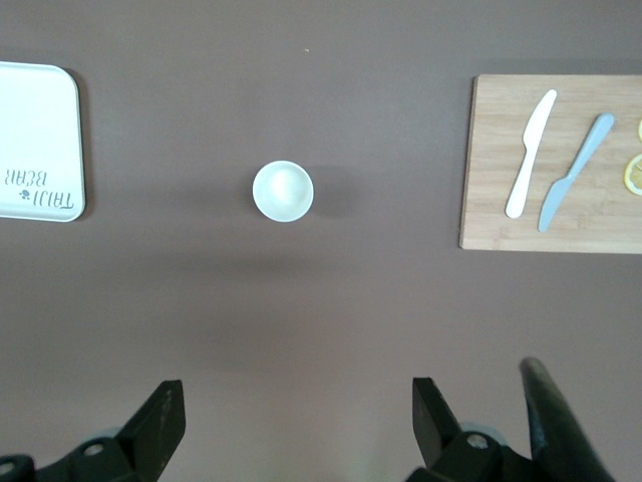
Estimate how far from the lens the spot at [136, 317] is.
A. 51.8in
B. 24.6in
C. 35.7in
B
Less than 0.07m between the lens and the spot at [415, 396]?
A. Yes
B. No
B
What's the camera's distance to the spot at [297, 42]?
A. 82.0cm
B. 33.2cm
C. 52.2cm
C
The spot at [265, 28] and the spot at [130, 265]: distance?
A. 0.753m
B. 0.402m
B
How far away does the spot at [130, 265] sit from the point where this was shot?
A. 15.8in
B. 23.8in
B
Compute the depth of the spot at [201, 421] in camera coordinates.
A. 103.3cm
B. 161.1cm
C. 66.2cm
C
